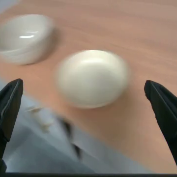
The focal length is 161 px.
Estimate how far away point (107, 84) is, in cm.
29.3
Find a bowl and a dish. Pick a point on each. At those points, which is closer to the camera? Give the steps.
Bowl: at (22, 32), depth ≈ 42.1 cm
Dish: at (92, 77), depth ≈ 30.7 cm
Comparison: 30.7 < 42.1
Closer: dish
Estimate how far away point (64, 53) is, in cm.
37.0
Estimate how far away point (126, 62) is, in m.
0.324
